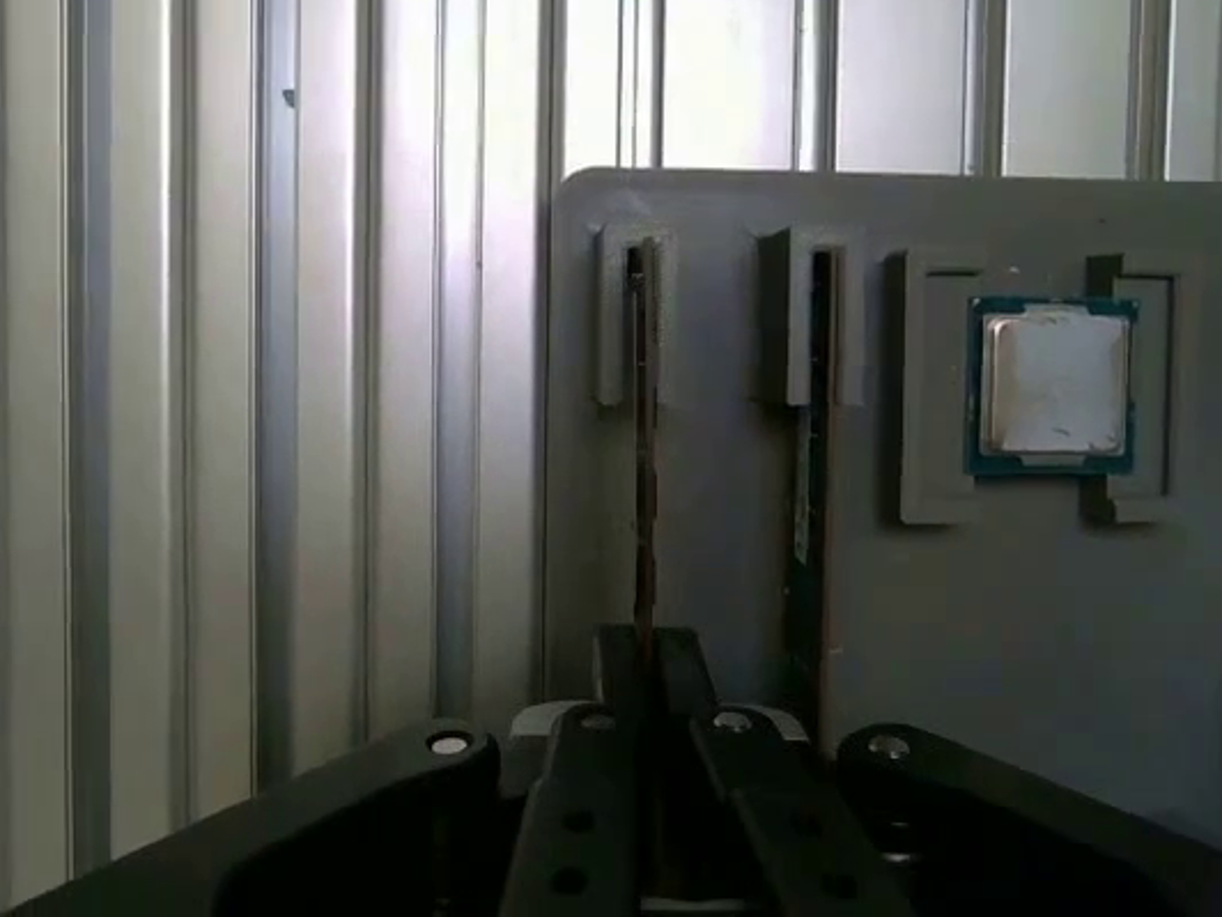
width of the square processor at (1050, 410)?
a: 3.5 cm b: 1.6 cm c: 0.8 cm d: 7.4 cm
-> a
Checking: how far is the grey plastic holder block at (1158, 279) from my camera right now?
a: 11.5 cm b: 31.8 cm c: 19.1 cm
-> c
